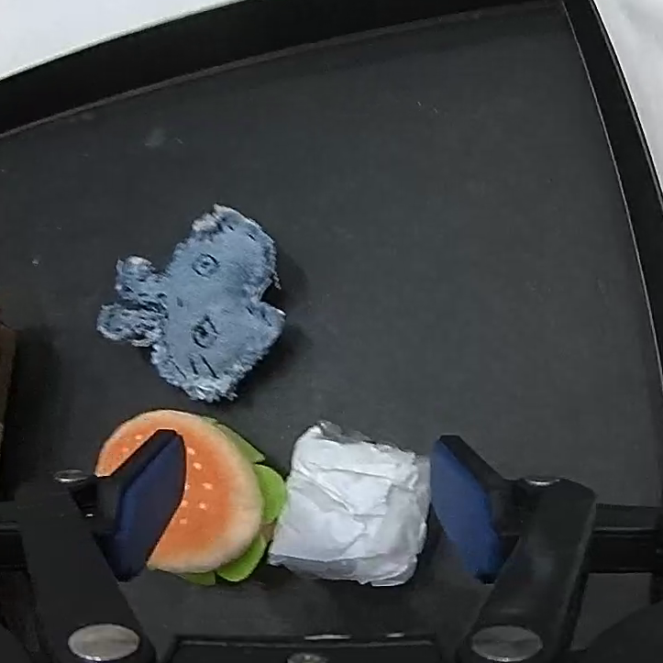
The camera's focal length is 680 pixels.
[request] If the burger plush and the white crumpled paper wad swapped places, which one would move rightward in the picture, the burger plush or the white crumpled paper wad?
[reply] The burger plush.
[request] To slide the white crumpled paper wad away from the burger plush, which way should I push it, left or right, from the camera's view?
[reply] Right.
